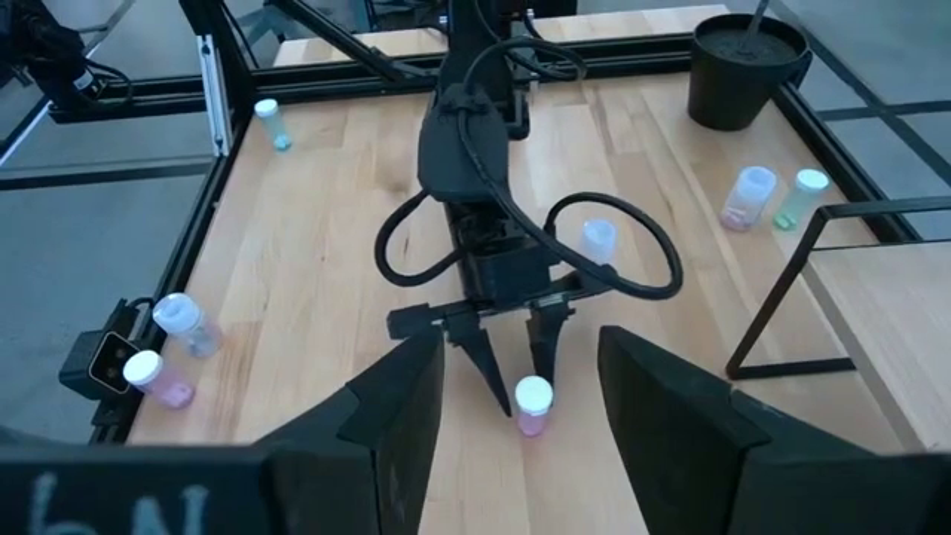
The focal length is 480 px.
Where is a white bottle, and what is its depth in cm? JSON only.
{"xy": [754, 186], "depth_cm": 46.0}
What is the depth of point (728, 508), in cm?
6.1
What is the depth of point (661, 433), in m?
0.076
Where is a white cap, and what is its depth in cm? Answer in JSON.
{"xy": [532, 388], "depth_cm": 34.3}
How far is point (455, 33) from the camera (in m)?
0.357
